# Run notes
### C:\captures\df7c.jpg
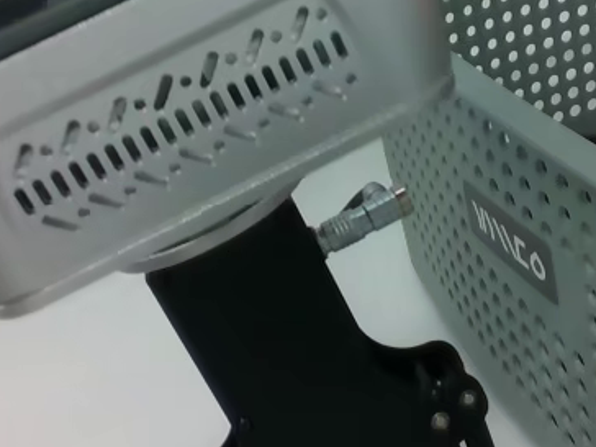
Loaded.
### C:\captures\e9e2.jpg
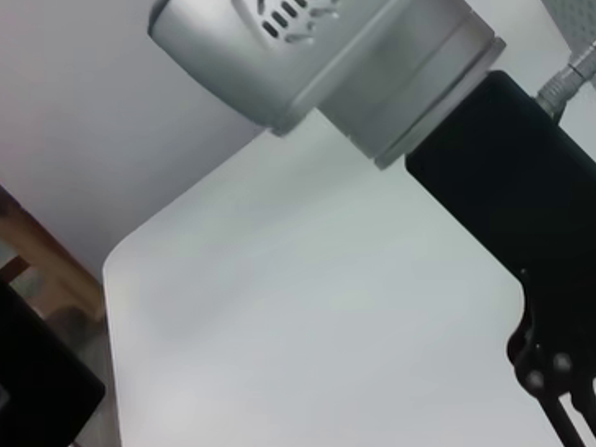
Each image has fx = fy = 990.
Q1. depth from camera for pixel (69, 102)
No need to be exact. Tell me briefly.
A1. The camera is 828mm from pixel (69, 102).

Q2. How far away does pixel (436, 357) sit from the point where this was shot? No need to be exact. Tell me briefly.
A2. About 475mm from the camera.

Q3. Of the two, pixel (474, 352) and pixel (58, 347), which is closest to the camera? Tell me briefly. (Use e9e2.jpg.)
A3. Pixel (474, 352), it seems.

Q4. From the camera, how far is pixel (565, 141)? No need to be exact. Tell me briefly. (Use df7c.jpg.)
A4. Roughly 238mm.

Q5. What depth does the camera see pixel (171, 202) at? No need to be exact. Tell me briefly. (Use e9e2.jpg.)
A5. 886mm.

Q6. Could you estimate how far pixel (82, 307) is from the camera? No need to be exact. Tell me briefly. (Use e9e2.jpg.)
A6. Roughly 2536mm.

